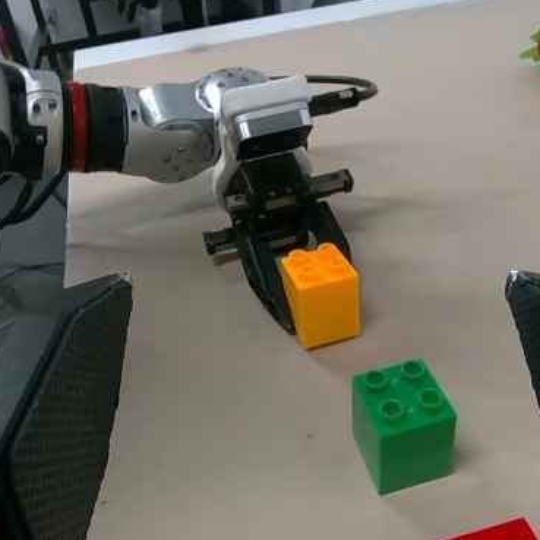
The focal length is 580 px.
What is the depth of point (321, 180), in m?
0.353
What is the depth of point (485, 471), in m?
0.222
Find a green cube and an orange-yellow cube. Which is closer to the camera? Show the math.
Green cube: at (404, 413), depth ≈ 21.0 cm
Orange-yellow cube: at (322, 281), depth ≈ 27.2 cm
Comparison: 21.0 < 27.2
Closer to the camera: green cube
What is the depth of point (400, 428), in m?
0.206
